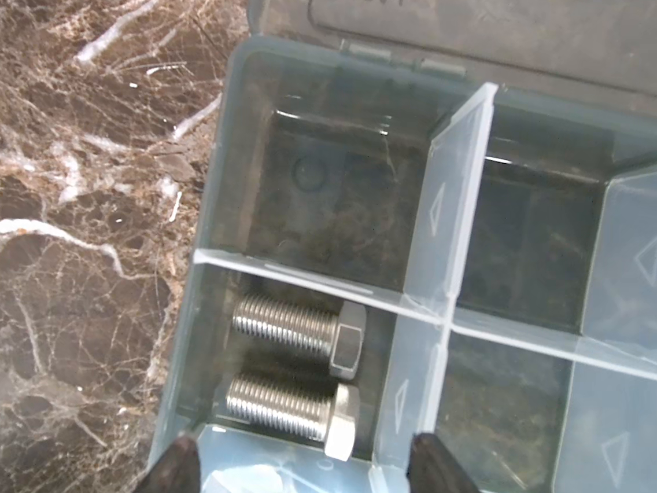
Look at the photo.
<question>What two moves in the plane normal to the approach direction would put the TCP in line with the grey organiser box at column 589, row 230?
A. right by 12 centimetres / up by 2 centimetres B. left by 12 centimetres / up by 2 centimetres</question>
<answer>A</answer>
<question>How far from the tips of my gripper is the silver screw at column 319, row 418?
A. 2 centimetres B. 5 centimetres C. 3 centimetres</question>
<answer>B</answer>
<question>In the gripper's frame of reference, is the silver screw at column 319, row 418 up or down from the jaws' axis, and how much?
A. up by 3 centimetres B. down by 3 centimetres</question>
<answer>B</answer>
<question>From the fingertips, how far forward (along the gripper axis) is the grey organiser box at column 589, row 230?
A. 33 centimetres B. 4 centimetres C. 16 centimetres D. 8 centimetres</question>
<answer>D</answer>
